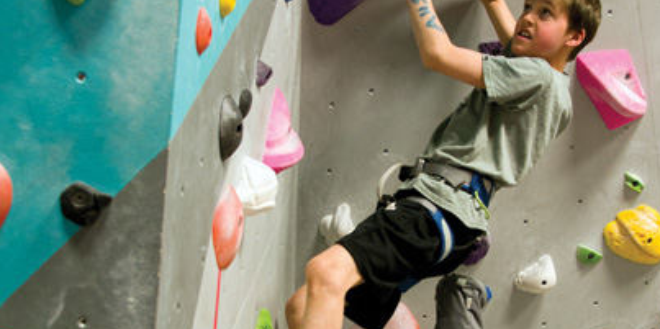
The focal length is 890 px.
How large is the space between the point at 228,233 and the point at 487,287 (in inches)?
50.4

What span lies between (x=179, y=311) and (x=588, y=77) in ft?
5.30

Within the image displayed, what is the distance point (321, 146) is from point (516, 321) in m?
0.86

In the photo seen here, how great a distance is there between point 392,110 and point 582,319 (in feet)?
3.11

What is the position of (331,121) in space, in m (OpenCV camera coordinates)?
(0.01, -0.13, 2.73)

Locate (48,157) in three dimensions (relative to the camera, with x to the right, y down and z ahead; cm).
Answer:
(-42, -1, 136)

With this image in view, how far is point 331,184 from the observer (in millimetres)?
2778

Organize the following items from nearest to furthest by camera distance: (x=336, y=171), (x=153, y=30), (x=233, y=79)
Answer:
(x=153, y=30) → (x=233, y=79) → (x=336, y=171)

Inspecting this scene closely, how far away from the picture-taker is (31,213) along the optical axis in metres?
1.37

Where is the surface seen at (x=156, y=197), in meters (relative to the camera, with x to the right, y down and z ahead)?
(-0.26, 0.05, 1.36)

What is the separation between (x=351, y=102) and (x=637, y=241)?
3.32 ft

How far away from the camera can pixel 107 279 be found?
138 centimetres

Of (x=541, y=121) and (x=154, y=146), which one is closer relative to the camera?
(x=154, y=146)

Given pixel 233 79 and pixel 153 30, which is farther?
pixel 233 79

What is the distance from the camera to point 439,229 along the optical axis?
2.08 m

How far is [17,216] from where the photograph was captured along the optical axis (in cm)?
137

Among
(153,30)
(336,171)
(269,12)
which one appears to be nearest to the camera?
(153,30)

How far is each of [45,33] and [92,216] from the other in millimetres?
278

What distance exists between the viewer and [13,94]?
135 cm

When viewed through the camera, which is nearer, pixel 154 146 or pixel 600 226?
pixel 154 146

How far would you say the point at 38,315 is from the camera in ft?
4.56

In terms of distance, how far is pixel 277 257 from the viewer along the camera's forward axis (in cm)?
258

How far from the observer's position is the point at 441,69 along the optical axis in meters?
2.13
